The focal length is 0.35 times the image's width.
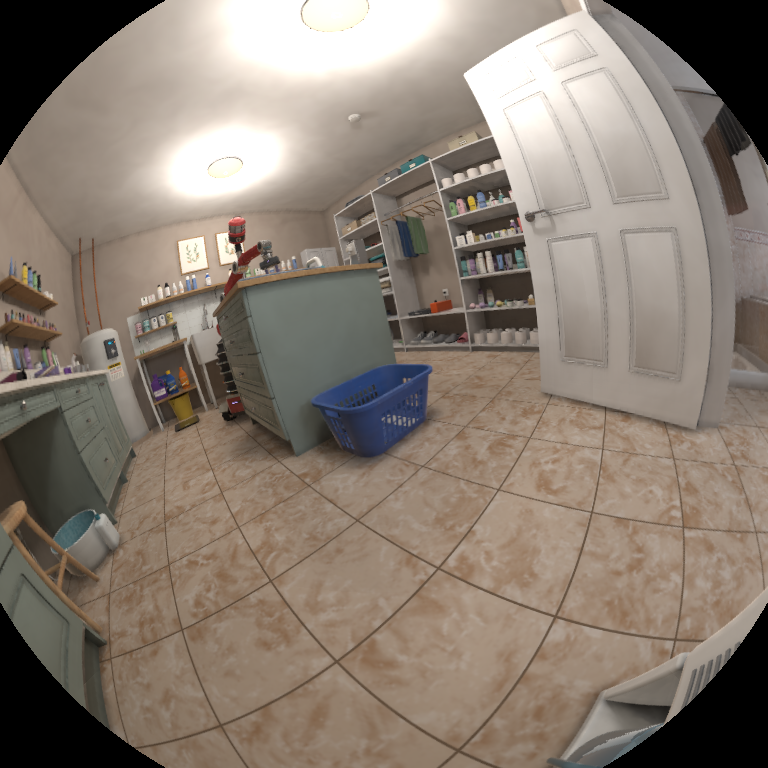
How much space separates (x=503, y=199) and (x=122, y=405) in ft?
13.407

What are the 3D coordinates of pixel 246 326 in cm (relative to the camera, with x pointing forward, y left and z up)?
(109.7, 63.4, 26.5)

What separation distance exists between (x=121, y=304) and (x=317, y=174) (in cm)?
289.4

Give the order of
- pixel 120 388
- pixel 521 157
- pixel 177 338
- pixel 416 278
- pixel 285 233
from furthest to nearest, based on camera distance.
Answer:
pixel 285 233, pixel 416 278, pixel 177 338, pixel 120 388, pixel 521 157

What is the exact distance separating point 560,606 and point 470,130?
354.7cm

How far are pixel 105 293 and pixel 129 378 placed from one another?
1.171 meters

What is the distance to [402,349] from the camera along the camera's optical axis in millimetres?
3230

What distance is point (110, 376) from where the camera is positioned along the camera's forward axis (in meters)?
1.655

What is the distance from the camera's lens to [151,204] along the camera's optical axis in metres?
1.604

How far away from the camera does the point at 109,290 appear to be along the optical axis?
181.5 centimetres

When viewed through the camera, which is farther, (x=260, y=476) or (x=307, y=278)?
(x=307, y=278)

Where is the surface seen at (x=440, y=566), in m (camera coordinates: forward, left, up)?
(0.556, -0.143, -0.463)

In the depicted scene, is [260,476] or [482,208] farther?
[482,208]

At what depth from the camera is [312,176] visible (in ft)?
8.306

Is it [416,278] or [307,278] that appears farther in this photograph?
[416,278]

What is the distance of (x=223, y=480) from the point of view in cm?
113.0

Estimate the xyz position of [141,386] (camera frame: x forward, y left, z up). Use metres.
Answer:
(2.275, 2.931, -0.030)

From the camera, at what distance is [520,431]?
3.442 feet

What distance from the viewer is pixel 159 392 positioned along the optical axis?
2180mm

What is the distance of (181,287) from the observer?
2.382 metres

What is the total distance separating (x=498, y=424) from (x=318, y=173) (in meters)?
3.368

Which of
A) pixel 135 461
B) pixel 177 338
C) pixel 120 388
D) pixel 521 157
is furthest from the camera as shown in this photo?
pixel 177 338

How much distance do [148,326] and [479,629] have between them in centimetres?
370.2
